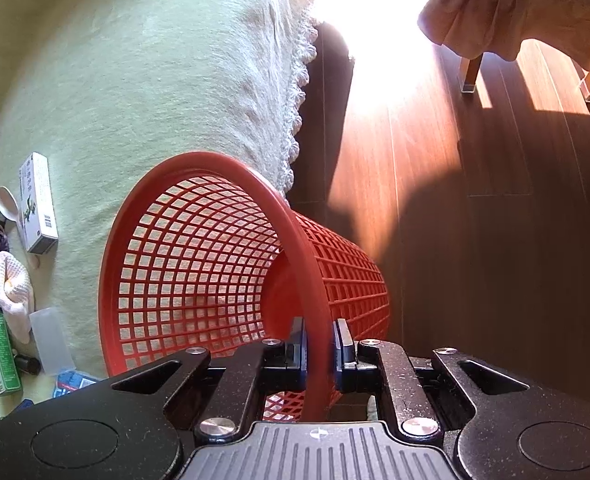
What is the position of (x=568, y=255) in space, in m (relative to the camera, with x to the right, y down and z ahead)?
(0.569, 0.036, 0.574)

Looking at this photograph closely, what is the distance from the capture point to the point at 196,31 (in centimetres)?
37.7

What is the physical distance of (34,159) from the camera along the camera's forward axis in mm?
330

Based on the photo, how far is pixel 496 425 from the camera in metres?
0.050

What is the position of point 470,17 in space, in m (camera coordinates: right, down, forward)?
(0.280, -0.361, 0.434)

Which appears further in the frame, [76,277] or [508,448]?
[76,277]

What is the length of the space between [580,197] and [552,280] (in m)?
0.205

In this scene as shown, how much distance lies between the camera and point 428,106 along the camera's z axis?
0.701 m

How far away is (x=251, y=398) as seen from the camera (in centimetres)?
6.9

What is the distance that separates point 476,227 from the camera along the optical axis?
2.091ft

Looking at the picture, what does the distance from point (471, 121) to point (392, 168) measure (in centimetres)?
21.8

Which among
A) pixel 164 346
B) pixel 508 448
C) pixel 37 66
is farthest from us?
pixel 37 66

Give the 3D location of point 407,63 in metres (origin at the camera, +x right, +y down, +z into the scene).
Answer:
(0.262, -0.418, 0.728)

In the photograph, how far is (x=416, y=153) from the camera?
69.2 centimetres

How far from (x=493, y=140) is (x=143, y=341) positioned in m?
0.745

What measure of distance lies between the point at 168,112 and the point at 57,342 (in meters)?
0.267

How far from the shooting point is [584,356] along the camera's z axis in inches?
20.74

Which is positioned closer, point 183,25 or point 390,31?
point 183,25

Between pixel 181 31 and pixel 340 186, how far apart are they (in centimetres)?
44.5

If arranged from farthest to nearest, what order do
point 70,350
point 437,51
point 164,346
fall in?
point 437,51 > point 70,350 > point 164,346

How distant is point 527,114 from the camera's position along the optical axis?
637 millimetres

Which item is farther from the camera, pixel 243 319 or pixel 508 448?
pixel 243 319

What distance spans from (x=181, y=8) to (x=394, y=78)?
51.7cm
